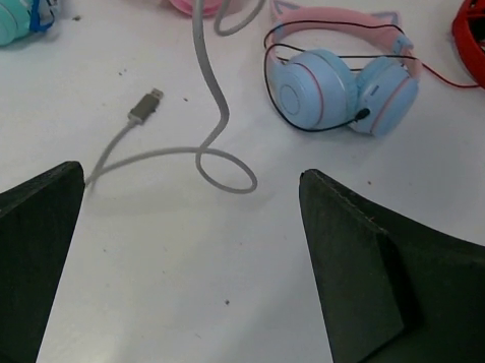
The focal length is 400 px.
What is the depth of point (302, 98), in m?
0.391
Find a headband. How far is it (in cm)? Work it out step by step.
Position in the image: (342, 20)
Opposite edges: (272, 14), (413, 47)
Apparent size = √((413 - 272)² + (47 - 14)²) = 145 px
Actual size ≈ 17.5 cm
Depth = focal length × actual size / apparent size = 400 × 17.5 / 145 = 48.3 cm
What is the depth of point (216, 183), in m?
0.390
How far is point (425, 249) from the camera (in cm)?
7.3
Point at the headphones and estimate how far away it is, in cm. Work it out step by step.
Position in the image: (317, 93)
Opposite edges: (264, 62), (418, 79)
Apparent size = √((418 - 264)² + (79 - 62)²) = 155 px
Actual size ≈ 15.7 cm
Depth = focal length × actual size / apparent size = 400 × 15.7 / 155 = 40.5 cm
